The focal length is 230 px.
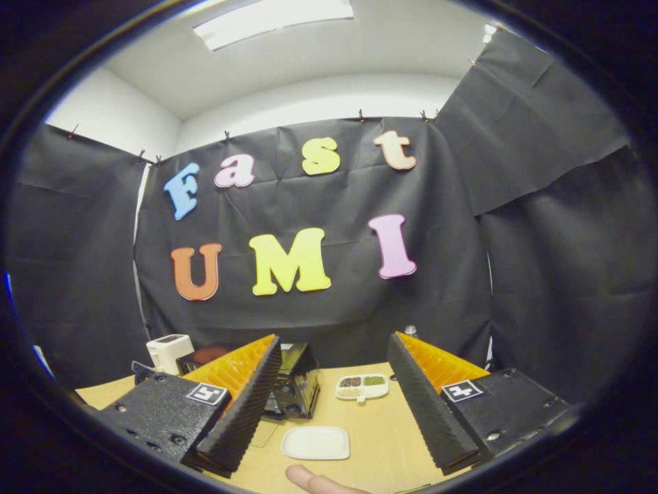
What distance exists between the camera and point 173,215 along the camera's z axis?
1022mm

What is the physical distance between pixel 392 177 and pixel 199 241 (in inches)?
40.30

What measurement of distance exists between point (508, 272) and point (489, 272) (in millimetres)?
136

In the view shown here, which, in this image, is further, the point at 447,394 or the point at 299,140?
the point at 299,140

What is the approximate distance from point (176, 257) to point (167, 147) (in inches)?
61.73

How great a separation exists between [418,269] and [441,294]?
16.5 cm

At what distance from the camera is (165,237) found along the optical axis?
0.989m

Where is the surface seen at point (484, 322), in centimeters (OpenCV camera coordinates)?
(72.3, 39.2, 77.2)

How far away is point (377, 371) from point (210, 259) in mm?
919

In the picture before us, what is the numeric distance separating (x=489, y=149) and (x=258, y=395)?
110.3cm

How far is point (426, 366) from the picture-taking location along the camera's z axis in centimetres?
9.6

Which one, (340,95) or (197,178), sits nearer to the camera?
(197,178)

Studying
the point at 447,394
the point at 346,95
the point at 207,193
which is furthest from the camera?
the point at 346,95

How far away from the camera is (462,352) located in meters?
0.770

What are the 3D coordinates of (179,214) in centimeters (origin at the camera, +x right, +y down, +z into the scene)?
(-83.4, -21.1, 100.7)

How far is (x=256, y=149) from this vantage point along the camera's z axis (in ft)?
3.529

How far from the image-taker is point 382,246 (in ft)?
2.971

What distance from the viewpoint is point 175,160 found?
3.532ft

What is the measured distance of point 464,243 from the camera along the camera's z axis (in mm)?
859

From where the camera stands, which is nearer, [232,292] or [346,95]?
[232,292]

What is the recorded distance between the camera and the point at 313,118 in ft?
3.745

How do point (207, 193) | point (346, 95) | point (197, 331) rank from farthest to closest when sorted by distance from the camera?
point (346, 95), point (207, 193), point (197, 331)

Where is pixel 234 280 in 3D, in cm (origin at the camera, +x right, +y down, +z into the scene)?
(-43.2, 17.1, 93.1)
